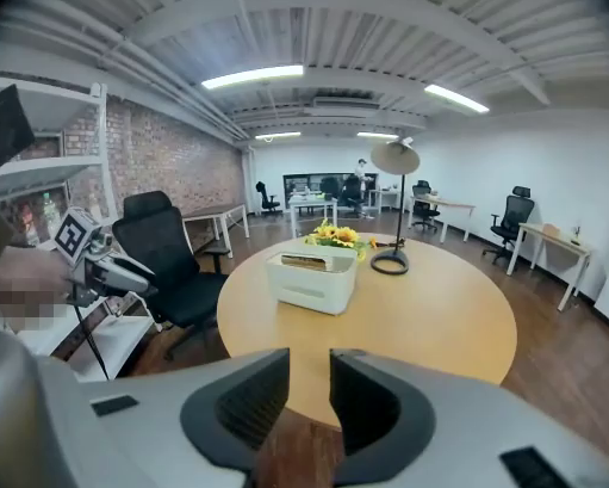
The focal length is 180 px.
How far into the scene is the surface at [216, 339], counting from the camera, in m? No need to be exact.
Depth: 1.18 m.
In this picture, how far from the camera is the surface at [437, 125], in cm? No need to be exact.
Depth: 349 cm.
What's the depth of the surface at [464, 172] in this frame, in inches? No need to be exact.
It's about 117 in away.
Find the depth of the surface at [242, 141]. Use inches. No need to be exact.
Its depth is about 199 in.
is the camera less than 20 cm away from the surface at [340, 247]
Nope.
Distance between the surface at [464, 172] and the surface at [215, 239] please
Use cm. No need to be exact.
Around 559 cm.
